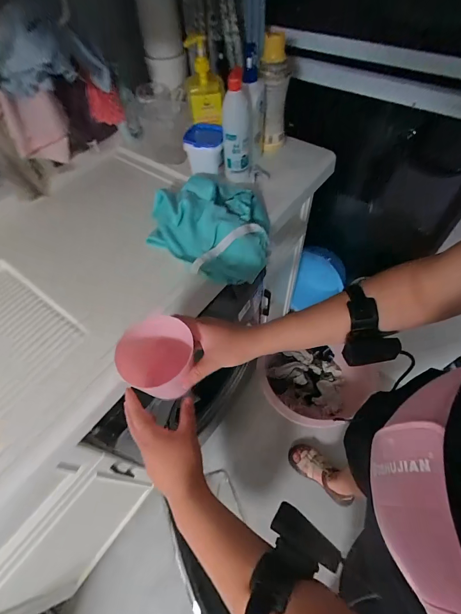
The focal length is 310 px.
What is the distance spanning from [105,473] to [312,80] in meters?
1.118

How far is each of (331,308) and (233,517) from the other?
290mm

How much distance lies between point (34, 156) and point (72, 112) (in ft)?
0.479

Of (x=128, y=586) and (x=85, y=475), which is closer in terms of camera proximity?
(x=85, y=475)

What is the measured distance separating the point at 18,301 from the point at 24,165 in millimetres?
321

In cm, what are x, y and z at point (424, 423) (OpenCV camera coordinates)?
(20.4, 12.3, 32.5)

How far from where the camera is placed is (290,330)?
0.453m

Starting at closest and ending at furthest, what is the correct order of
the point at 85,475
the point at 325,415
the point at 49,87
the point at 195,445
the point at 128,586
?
the point at 195,445 < the point at 49,87 < the point at 85,475 < the point at 128,586 < the point at 325,415

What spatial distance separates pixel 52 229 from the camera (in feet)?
2.732

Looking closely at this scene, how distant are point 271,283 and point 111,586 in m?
1.186

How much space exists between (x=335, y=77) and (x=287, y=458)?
132.8cm

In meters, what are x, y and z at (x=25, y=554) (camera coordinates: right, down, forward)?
(-0.416, 0.503, 0.630)

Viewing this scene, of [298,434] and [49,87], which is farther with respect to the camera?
[298,434]

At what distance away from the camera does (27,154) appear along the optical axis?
2.293ft

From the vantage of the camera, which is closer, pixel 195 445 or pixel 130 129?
pixel 195 445

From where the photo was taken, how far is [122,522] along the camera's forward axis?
1.057 meters

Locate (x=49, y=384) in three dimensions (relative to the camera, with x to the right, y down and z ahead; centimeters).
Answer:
(-33.4, 14.3, 57.2)

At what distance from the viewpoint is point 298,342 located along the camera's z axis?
449mm

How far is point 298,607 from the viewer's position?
0.260 metres

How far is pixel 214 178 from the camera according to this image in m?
0.733

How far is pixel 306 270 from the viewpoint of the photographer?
1359 mm

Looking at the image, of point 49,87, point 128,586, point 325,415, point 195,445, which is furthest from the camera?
point 325,415

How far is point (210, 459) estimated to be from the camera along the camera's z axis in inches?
49.54
